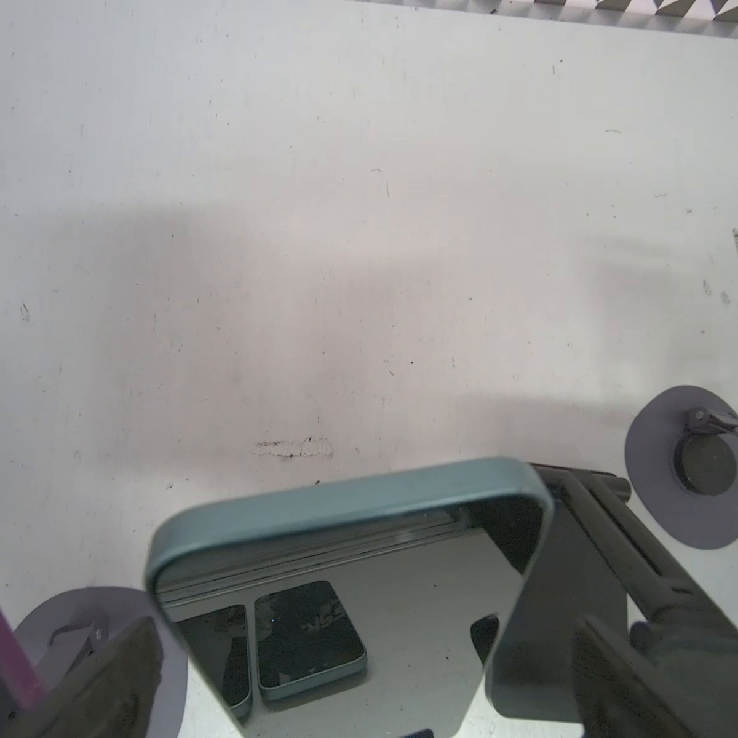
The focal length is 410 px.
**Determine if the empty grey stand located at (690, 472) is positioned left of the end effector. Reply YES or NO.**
NO.

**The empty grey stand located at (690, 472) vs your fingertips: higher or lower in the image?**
Higher.

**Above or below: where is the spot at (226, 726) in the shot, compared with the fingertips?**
Below.

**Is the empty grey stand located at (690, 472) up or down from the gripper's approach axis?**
Down.

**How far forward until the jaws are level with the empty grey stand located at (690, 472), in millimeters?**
Approximately 129 millimeters.

